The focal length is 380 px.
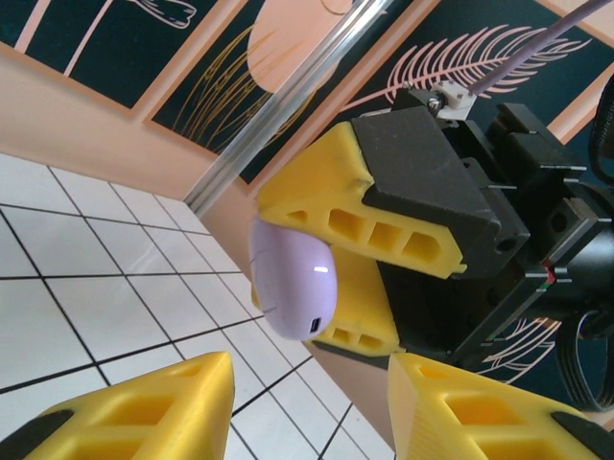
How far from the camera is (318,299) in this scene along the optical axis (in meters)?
0.118

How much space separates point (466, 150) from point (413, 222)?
2.23 inches

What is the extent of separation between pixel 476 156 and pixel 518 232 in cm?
4.3

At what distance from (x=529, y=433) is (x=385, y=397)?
2.264 feet

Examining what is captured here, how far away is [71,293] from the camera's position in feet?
1.177

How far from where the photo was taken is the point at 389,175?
4.15 inches

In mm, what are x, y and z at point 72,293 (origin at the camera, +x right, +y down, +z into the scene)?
(-223, 59, 360)

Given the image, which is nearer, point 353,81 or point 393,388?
point 393,388

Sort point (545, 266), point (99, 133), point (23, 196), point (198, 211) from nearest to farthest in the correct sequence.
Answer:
point (545, 266) → point (23, 196) → point (99, 133) → point (198, 211)

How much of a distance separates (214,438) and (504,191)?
0.108 metres

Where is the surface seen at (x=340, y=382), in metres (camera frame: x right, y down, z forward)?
(0.066, 0.284, 0.711)

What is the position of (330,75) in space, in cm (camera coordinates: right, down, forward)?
(5.2, -32.4, 78.1)

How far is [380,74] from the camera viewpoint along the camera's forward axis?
0.748 m

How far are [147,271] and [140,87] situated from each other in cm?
27.4

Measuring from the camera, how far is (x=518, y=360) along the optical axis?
2.051ft

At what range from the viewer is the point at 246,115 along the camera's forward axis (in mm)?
766

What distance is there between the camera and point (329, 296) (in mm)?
120

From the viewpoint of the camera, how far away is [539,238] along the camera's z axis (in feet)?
0.398

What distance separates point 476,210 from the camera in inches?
3.94

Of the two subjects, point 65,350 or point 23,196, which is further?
point 23,196

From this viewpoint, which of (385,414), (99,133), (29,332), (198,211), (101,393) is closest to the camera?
(101,393)

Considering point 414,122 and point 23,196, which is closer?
point 414,122

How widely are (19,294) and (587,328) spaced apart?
0.389m
